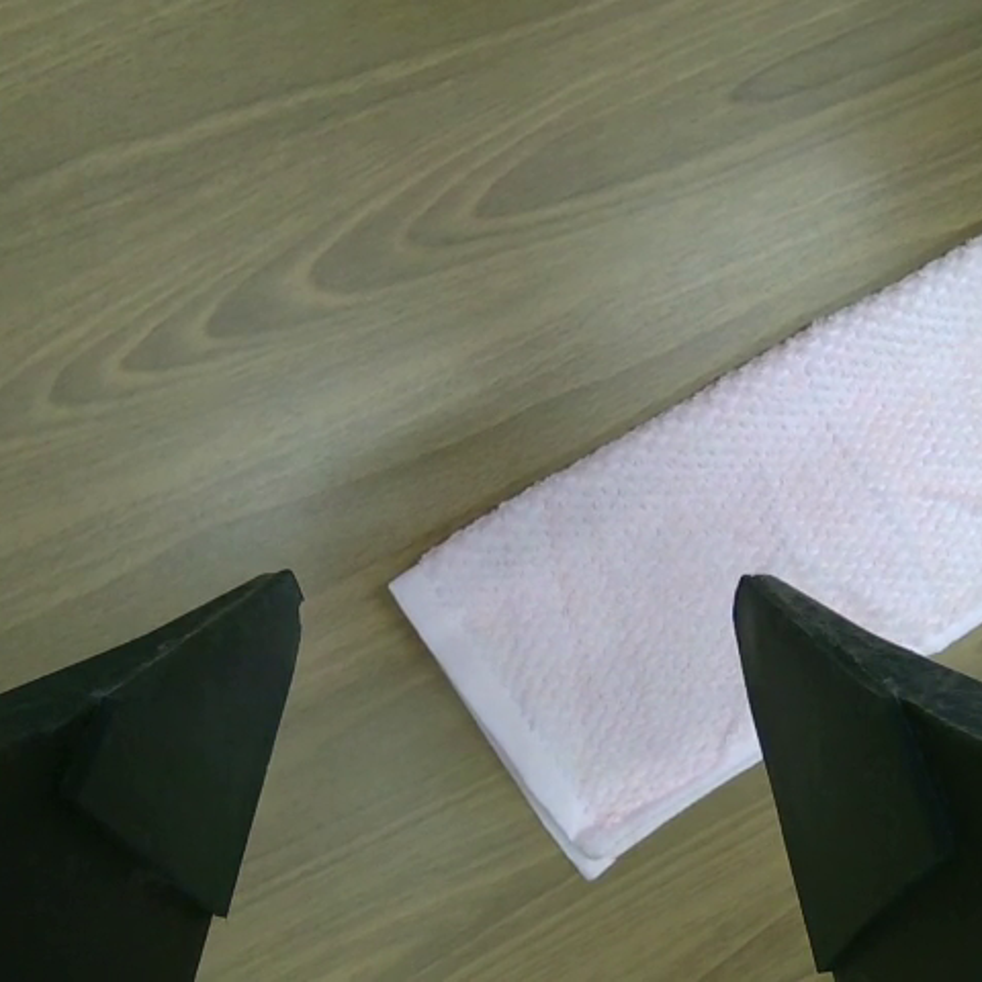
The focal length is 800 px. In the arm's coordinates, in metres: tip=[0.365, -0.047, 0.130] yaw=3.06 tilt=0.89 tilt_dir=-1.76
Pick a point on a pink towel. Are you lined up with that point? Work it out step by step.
Pink towel: at (944, 444)
Where the gripper would land if lowered vertically: (488, 550)
Gap right in the image ~ 0.161 m
Gap up in the image ~ 0.033 m
Image right, in the arm's axes = (cos(yaw), sin(yaw)) = (cos(3.06), sin(3.06)) = (-0.997, 0.082)
Image up, in the arm's axes = (-sin(yaw), cos(yaw)) = (-0.082, -0.997)
Move = gap right * image right + gap up * image up = 0.161 * (-0.997, 0.082) + 0.033 * (-0.082, -0.997) = (-0.163, -0.020) m
Target = tip + move = (0.365, -0.047) + (-0.163, -0.020) = (0.202, -0.067) m
Distance to move = sqrt((-0.163)**2 + (-0.020)**2) = 0.164 m
Lined up (within 0.02 m)? 0.164 >= 0.02, so no
